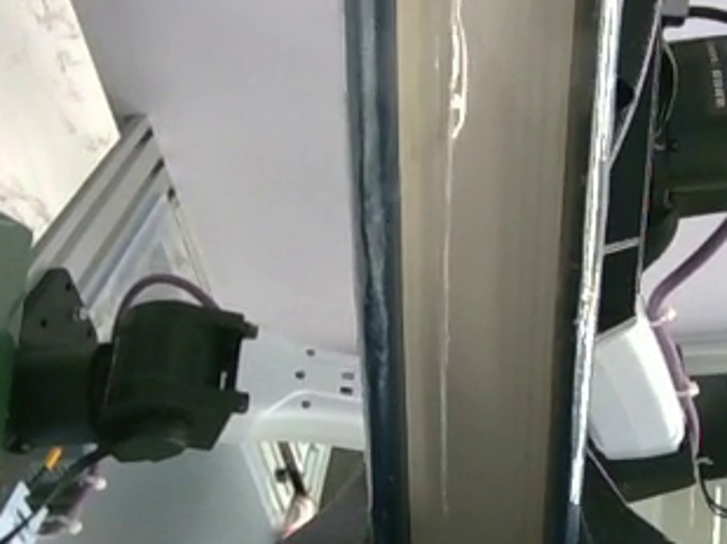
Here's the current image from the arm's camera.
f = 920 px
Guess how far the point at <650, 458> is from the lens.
54.1 cm
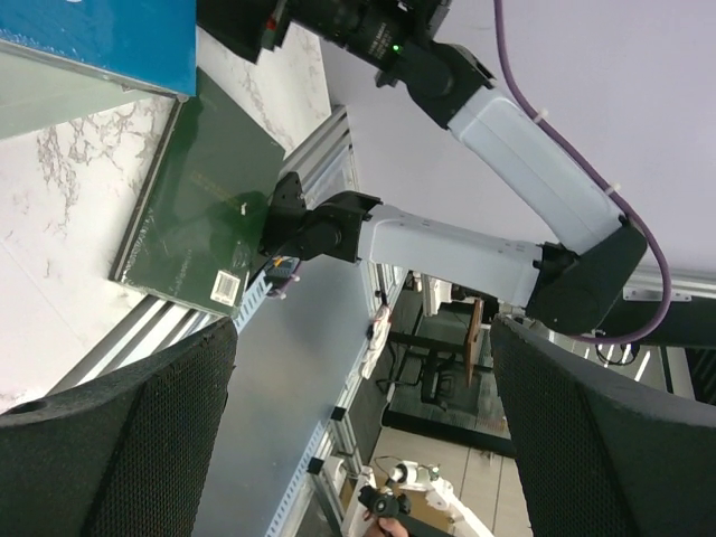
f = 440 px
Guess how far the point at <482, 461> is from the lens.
414.4 cm
